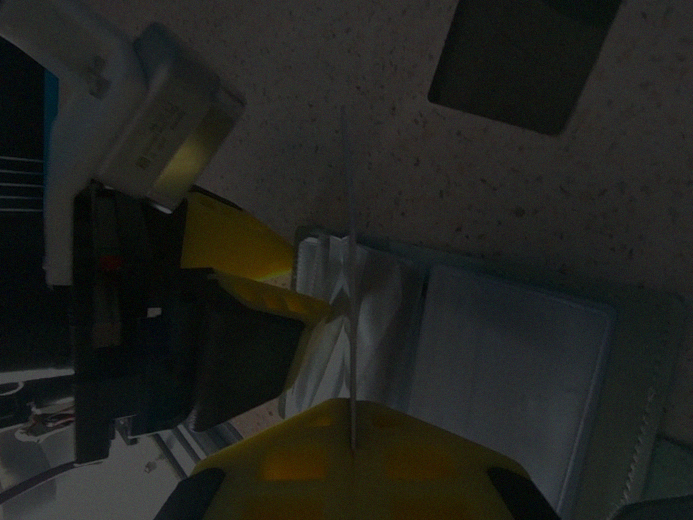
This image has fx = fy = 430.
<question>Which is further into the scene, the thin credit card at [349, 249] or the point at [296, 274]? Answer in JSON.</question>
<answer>{"result": "point at [296, 274]"}</answer>
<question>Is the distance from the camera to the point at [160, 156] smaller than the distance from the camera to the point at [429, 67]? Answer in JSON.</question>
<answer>{"result": true}</answer>
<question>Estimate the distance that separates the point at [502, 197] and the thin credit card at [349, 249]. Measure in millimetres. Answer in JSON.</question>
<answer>{"result_mm": 70}</answer>
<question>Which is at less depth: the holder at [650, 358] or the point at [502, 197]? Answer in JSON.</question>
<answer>{"result": "holder at [650, 358]"}</answer>
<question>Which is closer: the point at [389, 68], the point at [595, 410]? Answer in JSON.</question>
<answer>{"result": "point at [595, 410]"}</answer>
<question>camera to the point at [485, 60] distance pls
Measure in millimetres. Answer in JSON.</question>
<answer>{"result_mm": 147}</answer>
